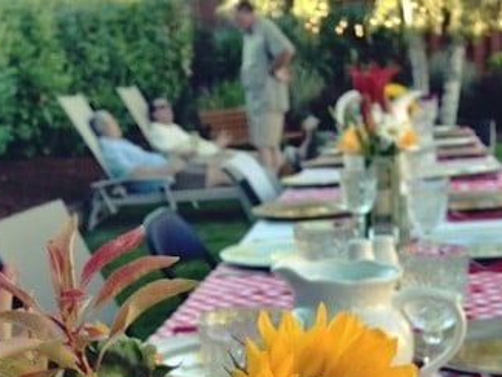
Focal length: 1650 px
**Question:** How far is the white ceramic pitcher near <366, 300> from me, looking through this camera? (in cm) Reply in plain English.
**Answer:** Looking through the camera, the white ceramic pitcher near <366, 300> is about 162.0 centimeters away.

